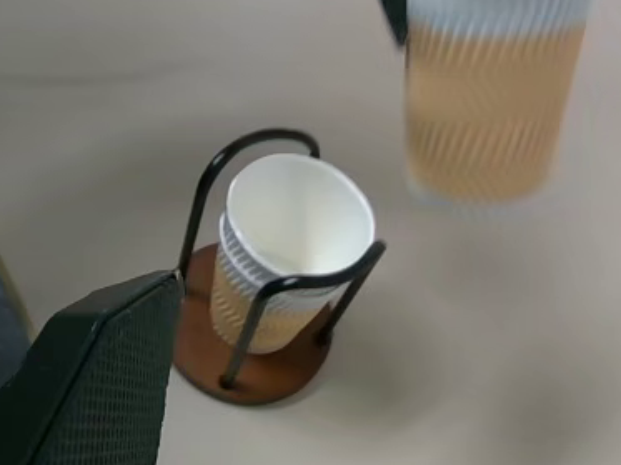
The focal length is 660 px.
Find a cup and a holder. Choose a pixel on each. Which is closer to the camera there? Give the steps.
Cup: pixel (500, 14), depth ~ 21.3 cm
Holder: pixel (222, 369), depth ~ 35.1 cm
Comparison: 21.3 < 35.1
Closer to the camera: cup
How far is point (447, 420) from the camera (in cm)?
38.6
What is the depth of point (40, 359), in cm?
7.1
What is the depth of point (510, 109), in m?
0.235
